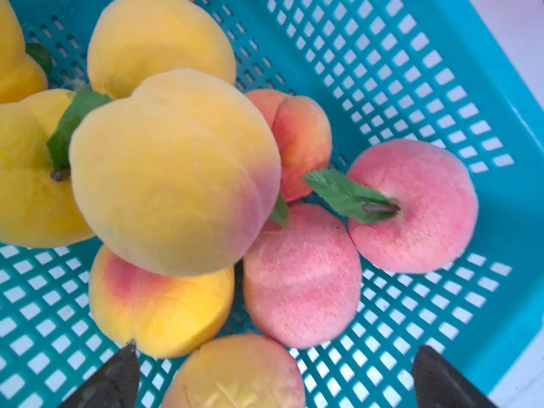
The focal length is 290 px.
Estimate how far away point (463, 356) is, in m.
0.13
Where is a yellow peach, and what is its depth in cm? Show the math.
Location: (170, 313)
Edge pixels: (89, 294), (226, 318)
Apparent size = sqrt((226 - 89)^2 + (318 - 294)^2) = 139 px
Physical size ≈ 6.8 cm
Depth = focal length * physical size / apparent size = 290 * 6.8 / 139 = 14.2 cm
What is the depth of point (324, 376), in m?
0.17
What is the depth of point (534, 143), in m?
0.14
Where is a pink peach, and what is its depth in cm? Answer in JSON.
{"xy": [419, 175], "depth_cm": 14.4}
